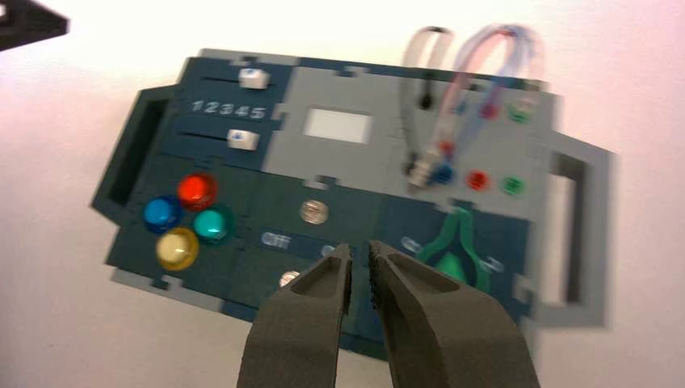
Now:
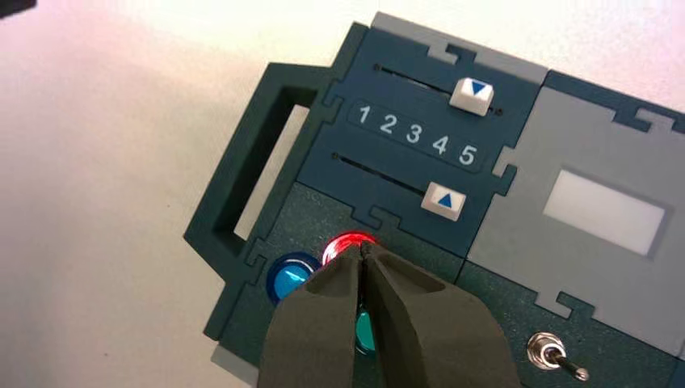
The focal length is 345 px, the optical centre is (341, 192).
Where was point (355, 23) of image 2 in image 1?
[188, 57]
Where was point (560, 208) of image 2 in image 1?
[312, 129]
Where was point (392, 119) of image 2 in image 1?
[211, 104]
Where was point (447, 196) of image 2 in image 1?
[237, 133]
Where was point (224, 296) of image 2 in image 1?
[119, 235]
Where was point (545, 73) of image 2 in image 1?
[295, 59]
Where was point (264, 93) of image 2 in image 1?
[137, 108]
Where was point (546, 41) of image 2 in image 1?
[341, 52]
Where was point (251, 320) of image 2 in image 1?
[135, 245]
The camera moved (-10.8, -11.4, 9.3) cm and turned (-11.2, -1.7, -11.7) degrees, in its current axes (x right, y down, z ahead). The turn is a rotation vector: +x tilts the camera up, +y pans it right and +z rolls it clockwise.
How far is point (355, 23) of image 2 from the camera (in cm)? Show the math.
Same point in image 1: (188, 57)
Lens distortion: small
Corrected for the turn = (188, 57) rotated by (11.2, 1.7, 11.7) degrees = (224, -57)
Parallax in x = 224 - 355 = -131 px
Pixels from centre = 224 - 341 = -117 px
Depth = (focal length * move right - pixels from centre * move ahead) / parallax = (345 * (-10.8) - (-117) * 9.3) / (-131) = (-3726 - (-1088.1)) / (-131) = -2637.9 / (-131) = 20.1 cm
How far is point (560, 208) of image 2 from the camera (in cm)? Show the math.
Same point in image 1: (312, 129)
Lens distortion: small
Corrected for the turn = (312, 129) rotated by (11.2, 1.7, 11.7) degrees = (342, 52)
Parallax in x = 342 - 560 = -218 px
Pixels from centre = 342 - 341 = 1 px
Depth = (focal length * move right - pixels from centre * move ahead) / parallax = (345 * (-10.8) - 1 * 9.3) / (-218) = (-3726 - 9.3) / (-218) = -3735.3 / (-218) = 17.1 cm
